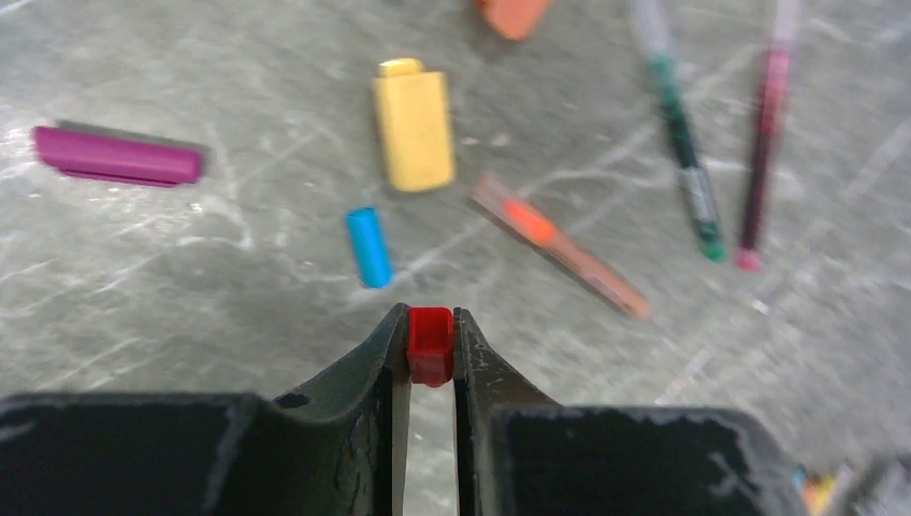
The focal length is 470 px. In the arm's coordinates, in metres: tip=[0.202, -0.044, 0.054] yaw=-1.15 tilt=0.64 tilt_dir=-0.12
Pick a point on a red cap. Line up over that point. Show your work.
Red cap: pixel (428, 354)
Going straight down, the gripper lands at: (398, 264)
Error right in the picture: about -0.010 m (measured parallel to the ground, though from here the point appears right of the landing spot)
Error up in the picture: about 0.001 m
Picture right, in the arm's axes = (cos(yaw), sin(yaw)) = (cos(-1.15), sin(-1.15)) = (0.408, -0.913)
Picture up, in the arm's axes = (-sin(yaw), cos(yaw)) = (0.913, 0.408)
Move = error right * picture right + error up * picture up = -0.010 * (0.408, -0.913) + 0.001 * (0.913, 0.408) = (-0.003, 0.010) m
New position = tip + move = (0.202, -0.044) + (-0.003, 0.010) = (0.199, -0.034) m
Distance to move = sqrt((-0.003)^2 + 0.010^2) = 0.010 m
Lined up before moving (within 0.02 m)? 0.010 < 0.02, so yes
